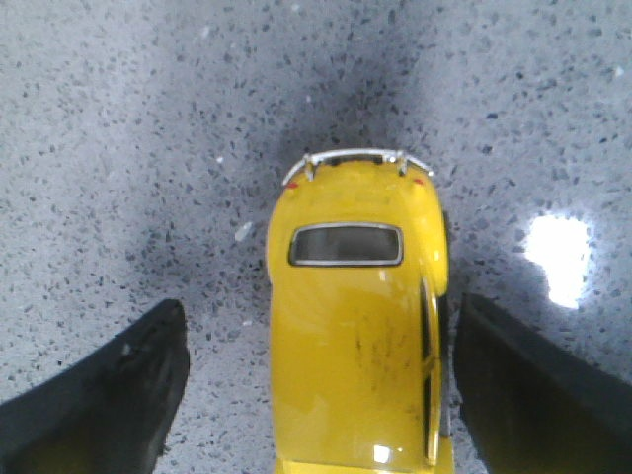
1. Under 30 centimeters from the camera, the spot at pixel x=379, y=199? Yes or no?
Yes.
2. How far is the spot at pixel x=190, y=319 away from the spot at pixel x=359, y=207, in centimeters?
roughly 7 centimeters
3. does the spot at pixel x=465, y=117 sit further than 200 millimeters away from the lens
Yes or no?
No.
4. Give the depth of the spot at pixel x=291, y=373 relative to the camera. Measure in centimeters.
Estimated at 11 centimeters.
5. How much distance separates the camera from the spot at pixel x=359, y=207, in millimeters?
Somewhere near 116 millimeters.
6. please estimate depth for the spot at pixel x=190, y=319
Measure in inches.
Somewhere near 6 inches.
